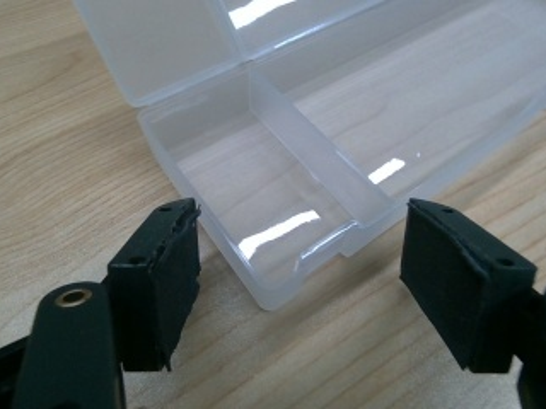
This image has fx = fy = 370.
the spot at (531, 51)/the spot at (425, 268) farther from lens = the spot at (531, 51)
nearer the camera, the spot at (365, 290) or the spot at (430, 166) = the spot at (365, 290)
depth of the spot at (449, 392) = 95 mm
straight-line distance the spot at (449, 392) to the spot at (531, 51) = 155 mm
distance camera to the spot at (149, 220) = 82 mm
